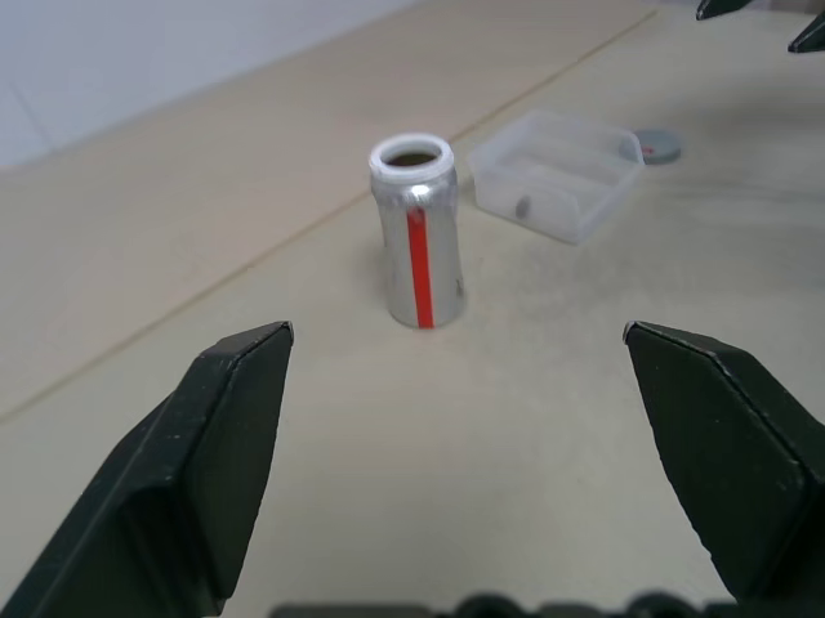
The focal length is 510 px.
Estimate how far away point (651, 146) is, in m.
0.417
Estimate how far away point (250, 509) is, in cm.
7.5
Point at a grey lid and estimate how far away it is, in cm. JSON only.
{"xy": [658, 146], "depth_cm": 41.8}
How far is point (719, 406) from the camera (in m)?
0.074
